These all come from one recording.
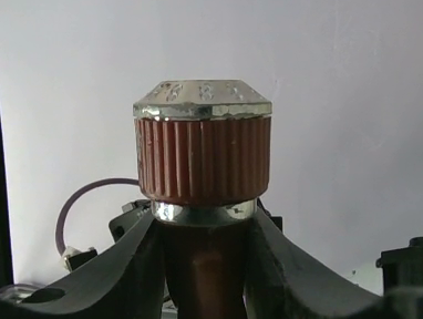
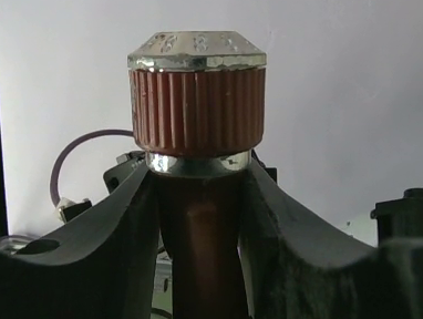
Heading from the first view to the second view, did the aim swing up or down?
down
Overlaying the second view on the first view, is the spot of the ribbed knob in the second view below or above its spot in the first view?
above
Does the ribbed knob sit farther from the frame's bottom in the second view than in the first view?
yes
